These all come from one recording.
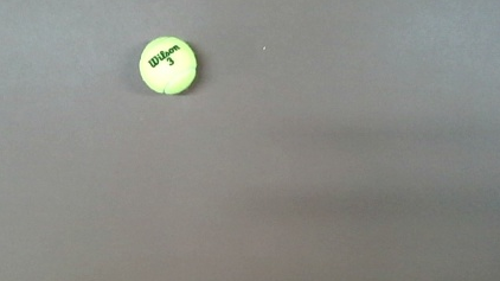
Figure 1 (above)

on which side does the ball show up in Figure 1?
Left

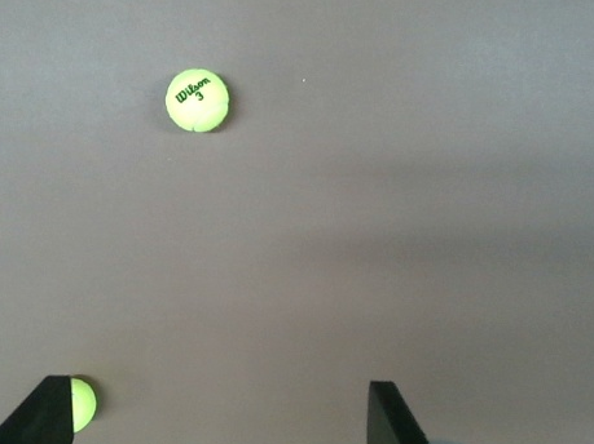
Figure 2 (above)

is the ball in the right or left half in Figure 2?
Left

